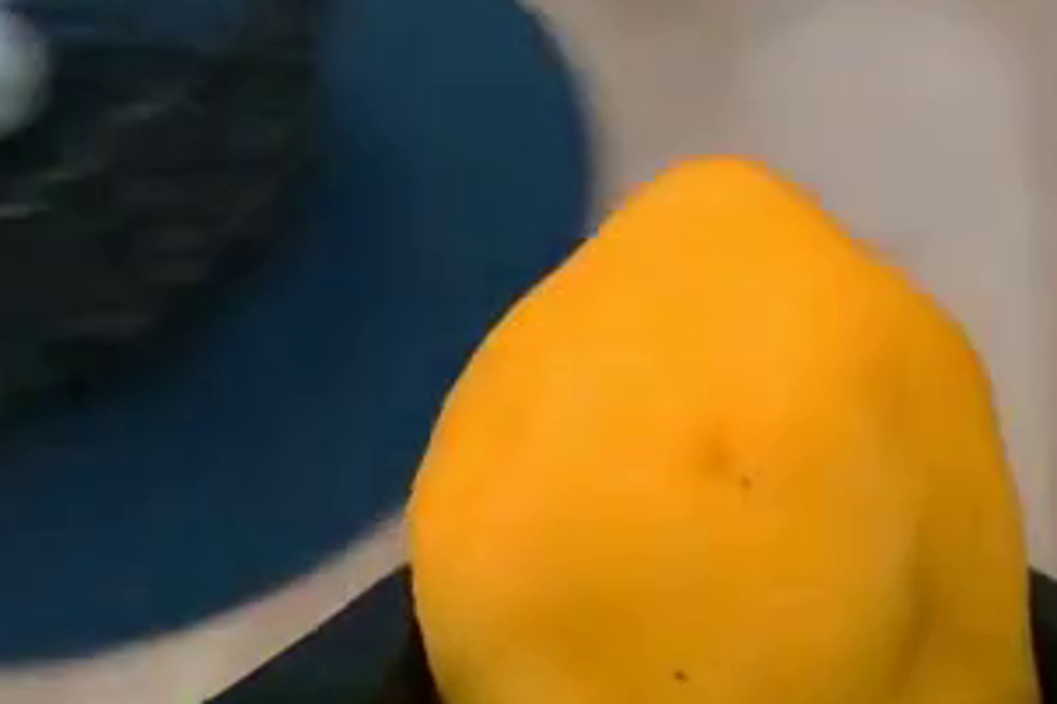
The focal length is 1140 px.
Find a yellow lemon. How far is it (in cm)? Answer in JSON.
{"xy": [726, 632], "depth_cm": 7.9}
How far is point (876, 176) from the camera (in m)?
0.397
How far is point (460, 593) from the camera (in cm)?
8.6
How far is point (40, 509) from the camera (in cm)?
36.4
